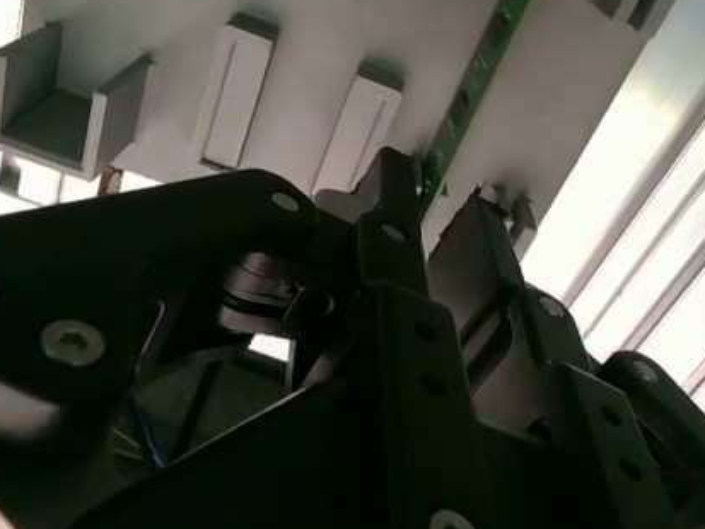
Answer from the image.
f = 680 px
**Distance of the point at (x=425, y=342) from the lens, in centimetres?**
The camera is 9 centimetres from the point at (x=425, y=342).

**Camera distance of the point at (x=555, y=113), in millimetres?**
Maybe 243 millimetres.

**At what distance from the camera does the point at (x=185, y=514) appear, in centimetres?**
6 centimetres, roughly.

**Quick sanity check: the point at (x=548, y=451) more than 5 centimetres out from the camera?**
Yes

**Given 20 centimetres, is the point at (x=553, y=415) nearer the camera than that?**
Yes

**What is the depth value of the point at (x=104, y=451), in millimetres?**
It's 72 millimetres away.

